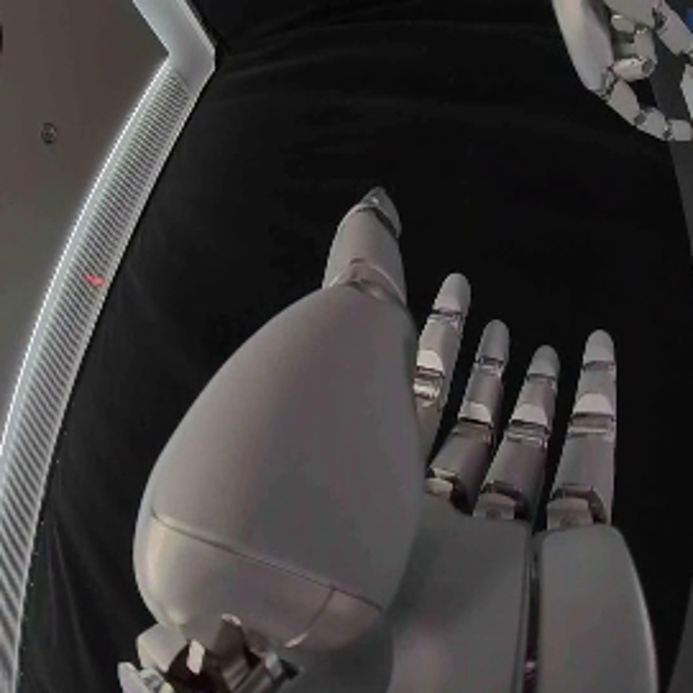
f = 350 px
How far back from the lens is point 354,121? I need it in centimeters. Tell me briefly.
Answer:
Along the camera's viewing axis, point 354,121 is 75.4 centimeters out.
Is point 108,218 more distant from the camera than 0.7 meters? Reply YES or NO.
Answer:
YES
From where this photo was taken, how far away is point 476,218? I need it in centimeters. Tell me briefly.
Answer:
The z-distance from the camera to point 476,218 is 57.1 centimeters.
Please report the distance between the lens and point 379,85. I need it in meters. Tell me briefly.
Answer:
The range from the camera to point 379,85 is 0.747 meters.
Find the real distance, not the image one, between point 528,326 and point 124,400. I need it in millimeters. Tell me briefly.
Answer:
The 3D distance between point 528,326 and point 124,400 comes to 1008 millimeters.
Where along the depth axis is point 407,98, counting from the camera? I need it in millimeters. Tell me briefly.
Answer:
Along the camera's viewing axis, point 407,98 is 700 millimeters out.
